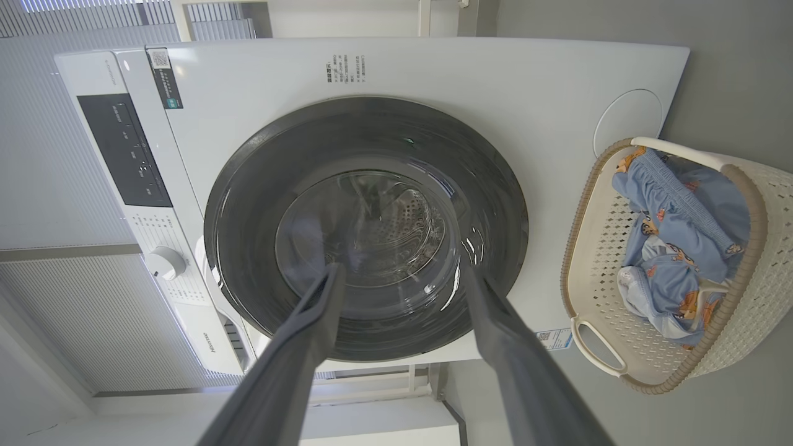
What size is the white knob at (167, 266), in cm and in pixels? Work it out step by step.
Physical span ≈ 5.2 cm
Edges: (155, 248), (176, 278)
Apparent span = sqrt((176 - 155)^2 + (278 - 248)^2) = 37 px
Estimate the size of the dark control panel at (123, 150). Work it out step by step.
Physical span ≈ 14.3 cm
Edges: (102, 95), (146, 206)
Apparent span = sqrt((146 - 102)^2 + (206 - 95)^2) = 119 px
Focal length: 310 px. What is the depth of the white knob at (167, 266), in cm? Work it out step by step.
Distance = focal length * physical span / apparent span = 310 * 5.2 / 37 = 43.6 cm
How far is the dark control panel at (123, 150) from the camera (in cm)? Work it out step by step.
Distance = focal length * physical span / apparent span = 310 * 14.3 / 119 = 37.3 cm
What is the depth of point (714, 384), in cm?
37.7
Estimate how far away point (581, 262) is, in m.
0.48
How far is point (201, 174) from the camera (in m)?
0.39
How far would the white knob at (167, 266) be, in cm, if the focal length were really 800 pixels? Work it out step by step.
Distance = focal length * physical span / apparent span = 800 * 5.2 / 37 = 112.4 cm
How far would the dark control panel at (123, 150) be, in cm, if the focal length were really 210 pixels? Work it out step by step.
Distance = focal length * physical span / apparent span = 210 * 14.3 / 119 = 25.2 cm
